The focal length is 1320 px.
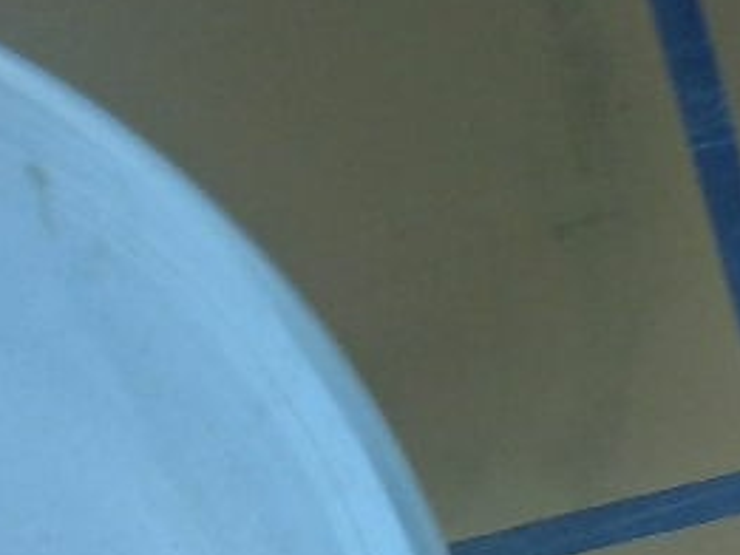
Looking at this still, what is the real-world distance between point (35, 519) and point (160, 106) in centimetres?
13.2

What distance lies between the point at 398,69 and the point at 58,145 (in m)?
0.133

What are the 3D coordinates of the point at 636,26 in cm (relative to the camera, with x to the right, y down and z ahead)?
(5.6, -5.2, 27.7)

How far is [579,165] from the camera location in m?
0.283

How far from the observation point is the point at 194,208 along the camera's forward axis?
0.524ft

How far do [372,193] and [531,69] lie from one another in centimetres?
4.3

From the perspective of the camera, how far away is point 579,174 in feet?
0.931

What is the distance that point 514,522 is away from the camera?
0.298m

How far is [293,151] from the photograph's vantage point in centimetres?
29.0

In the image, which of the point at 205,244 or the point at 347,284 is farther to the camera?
the point at 347,284

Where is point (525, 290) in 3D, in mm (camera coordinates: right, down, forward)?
(34, 3, 289)

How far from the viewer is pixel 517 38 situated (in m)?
0.281

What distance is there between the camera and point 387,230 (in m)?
0.290

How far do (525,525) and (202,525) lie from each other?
139 mm

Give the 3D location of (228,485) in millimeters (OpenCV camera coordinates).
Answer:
(-18, 27, 171)

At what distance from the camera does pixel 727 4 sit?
0.902 feet

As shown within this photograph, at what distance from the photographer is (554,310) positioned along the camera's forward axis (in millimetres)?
289

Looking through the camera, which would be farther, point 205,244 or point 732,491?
point 732,491

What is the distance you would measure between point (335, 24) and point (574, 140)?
2.22 inches

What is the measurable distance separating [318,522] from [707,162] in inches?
5.91
